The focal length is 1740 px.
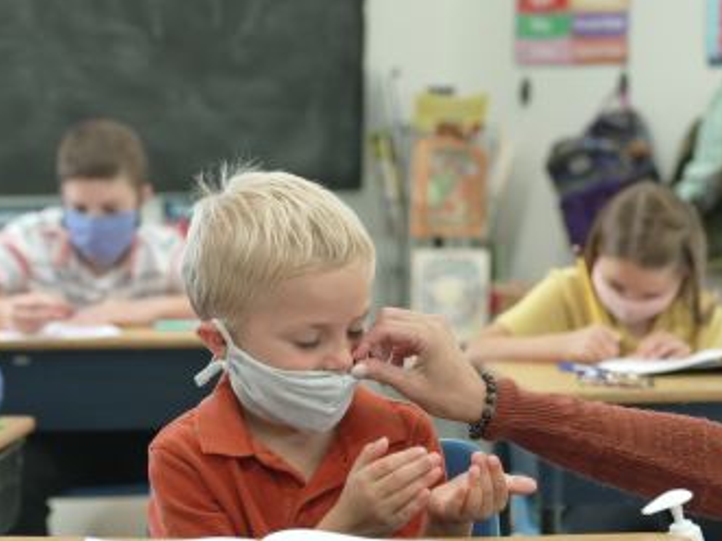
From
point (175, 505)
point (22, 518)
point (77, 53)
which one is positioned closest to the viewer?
point (175, 505)

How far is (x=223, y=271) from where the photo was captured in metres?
2.05

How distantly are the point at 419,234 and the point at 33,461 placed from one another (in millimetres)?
2225

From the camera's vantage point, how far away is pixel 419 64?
6412mm

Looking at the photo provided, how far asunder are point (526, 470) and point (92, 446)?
129cm

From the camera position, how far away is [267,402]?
205cm

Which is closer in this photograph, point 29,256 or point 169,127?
point 29,256

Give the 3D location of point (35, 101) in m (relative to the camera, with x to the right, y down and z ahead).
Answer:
(-1.04, -0.54, 5.55)

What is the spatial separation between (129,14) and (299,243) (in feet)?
12.7

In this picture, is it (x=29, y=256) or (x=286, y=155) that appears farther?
(x=286, y=155)

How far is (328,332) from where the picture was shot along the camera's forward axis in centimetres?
204

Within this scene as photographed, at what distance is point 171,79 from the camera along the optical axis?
5.84 metres

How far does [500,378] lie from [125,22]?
3.83 m

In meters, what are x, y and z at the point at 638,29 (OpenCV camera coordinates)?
(0.95, -0.83, 6.00)

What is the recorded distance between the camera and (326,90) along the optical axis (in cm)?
617

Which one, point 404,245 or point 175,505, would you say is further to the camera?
point 404,245

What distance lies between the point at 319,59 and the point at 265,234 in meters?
4.17

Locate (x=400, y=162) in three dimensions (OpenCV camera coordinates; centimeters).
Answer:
(14, -39, 630)

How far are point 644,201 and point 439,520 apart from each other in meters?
1.84

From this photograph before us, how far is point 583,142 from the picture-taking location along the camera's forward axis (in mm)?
5900

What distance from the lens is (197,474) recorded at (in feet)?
6.60

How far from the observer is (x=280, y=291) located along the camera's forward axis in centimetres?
203

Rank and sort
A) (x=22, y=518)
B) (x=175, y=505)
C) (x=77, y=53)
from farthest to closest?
(x=77, y=53), (x=22, y=518), (x=175, y=505)
